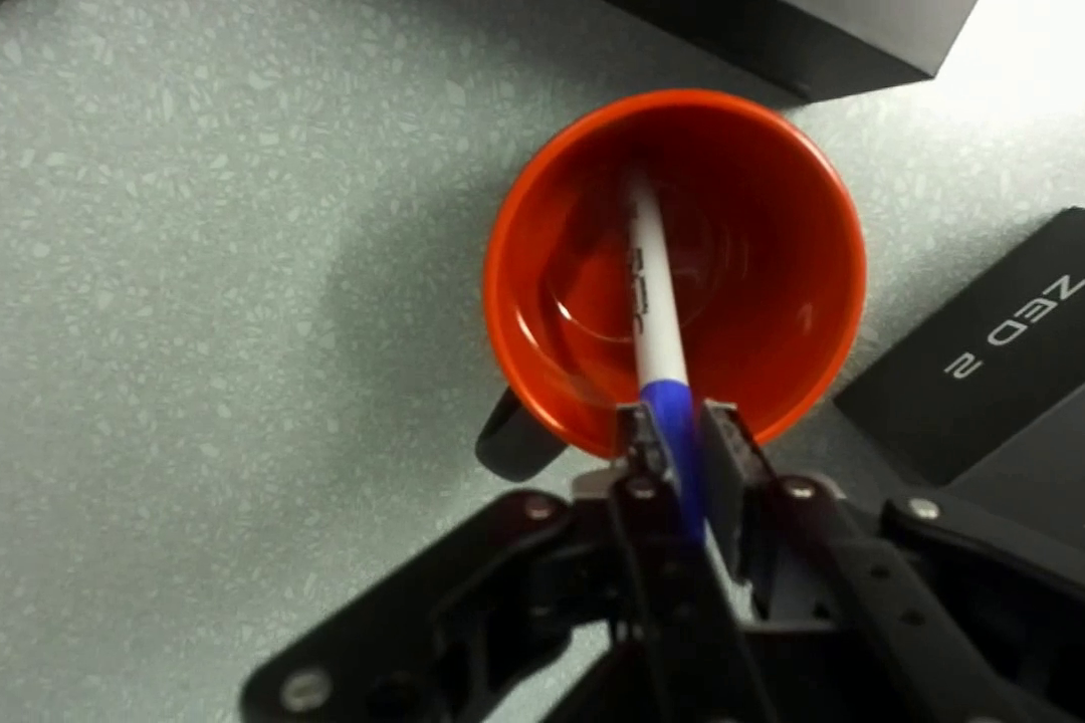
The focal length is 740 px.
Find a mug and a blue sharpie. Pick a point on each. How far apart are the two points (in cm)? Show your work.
Mug: pixel (781, 271), depth ≈ 19.9 cm
Blue sharpie: pixel (657, 301), depth ≈ 18.7 cm
Offset across the image ≈ 3.6 cm
Depth offset = 19.9 − 18.7 = 1.2 cm
Straight-line distance = √(offset across the image² + depth offset²) = √(3.6² + 1.2²) = 3.8 cm
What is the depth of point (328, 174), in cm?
25.0
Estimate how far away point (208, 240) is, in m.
0.26
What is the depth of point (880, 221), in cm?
24.8
